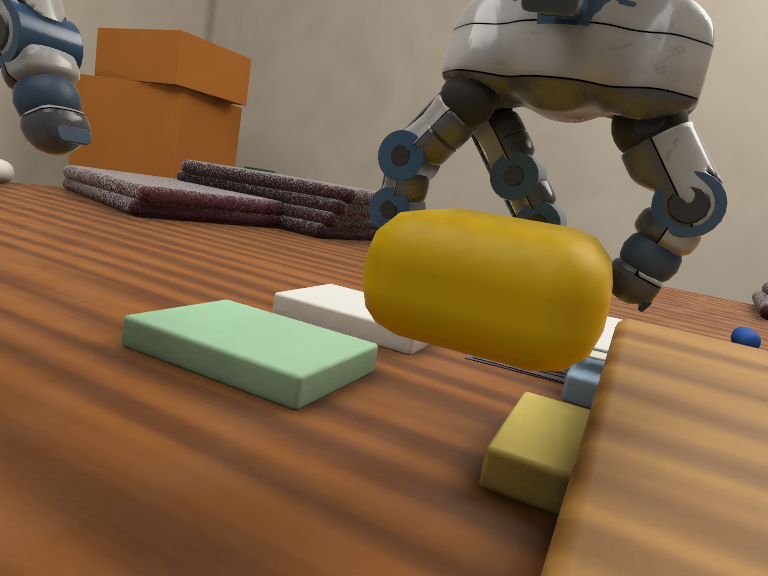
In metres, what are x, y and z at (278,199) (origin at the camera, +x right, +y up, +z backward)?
(-0.237, 0.199, -1.254)

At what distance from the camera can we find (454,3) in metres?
2.481

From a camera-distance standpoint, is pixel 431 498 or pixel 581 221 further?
pixel 581 221

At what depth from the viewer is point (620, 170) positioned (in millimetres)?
2255

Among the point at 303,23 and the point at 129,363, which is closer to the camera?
the point at 129,363

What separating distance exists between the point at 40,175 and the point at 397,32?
171.8cm

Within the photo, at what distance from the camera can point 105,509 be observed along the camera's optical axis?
202 mm

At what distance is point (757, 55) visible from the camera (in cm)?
202.9

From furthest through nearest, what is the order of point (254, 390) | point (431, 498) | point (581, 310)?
1. point (254, 390)
2. point (431, 498)
3. point (581, 310)

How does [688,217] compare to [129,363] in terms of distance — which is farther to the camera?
[129,363]

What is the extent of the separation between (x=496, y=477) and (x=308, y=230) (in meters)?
0.989

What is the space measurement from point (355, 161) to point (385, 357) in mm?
2422

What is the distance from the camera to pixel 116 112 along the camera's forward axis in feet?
6.786

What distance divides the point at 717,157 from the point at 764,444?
2.238 m

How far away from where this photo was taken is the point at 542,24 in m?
0.217

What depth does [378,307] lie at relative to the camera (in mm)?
204

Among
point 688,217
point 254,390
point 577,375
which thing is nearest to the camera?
point 688,217

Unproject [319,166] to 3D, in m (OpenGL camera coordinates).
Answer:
(-0.330, 0.621, -2.849)

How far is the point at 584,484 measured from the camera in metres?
0.205

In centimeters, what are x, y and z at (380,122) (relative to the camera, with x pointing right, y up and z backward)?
(-1.7, 79.7, -268.4)

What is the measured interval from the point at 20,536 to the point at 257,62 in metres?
3.101

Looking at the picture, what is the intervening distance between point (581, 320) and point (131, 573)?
0.162 m

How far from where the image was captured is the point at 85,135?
22.5 centimetres
